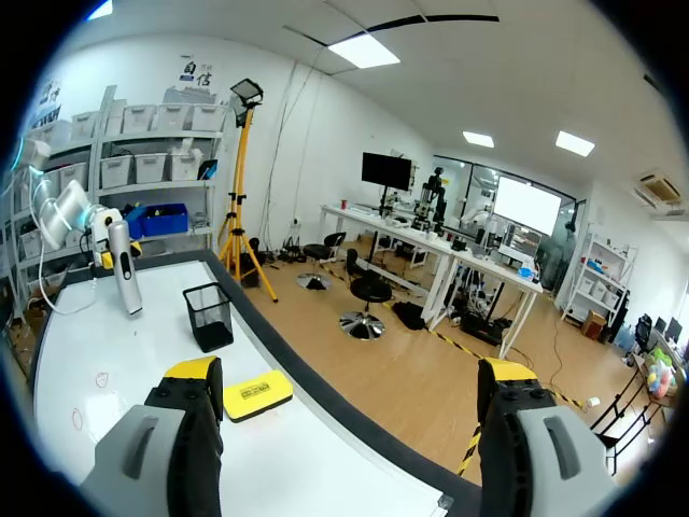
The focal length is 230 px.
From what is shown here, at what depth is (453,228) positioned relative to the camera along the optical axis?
3.147 meters

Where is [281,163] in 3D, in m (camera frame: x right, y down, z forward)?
(-0.845, -1.233, 2.510)

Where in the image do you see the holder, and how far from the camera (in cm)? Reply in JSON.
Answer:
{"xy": [207, 315], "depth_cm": 31.8}

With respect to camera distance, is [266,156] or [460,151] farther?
[460,151]

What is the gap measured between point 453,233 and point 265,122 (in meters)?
2.825

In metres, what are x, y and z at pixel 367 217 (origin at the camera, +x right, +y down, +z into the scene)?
(0.176, -0.475, 2.279)

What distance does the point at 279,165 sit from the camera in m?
2.505

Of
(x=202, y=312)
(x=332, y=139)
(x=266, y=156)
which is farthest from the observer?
(x=332, y=139)

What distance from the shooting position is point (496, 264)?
1.595 metres

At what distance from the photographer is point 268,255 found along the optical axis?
264.7cm

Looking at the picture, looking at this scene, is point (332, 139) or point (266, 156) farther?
point (332, 139)

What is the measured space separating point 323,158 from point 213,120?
5.913 ft

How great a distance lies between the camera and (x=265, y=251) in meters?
2.743

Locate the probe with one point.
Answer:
(127, 275)

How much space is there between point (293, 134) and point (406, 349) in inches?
105.88

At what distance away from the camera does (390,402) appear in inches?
44.84

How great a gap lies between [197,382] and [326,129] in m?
3.354

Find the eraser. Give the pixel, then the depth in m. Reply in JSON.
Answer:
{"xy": [256, 393], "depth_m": 0.267}

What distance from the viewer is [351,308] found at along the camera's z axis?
204.4cm

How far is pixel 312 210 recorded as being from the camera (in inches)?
124.16
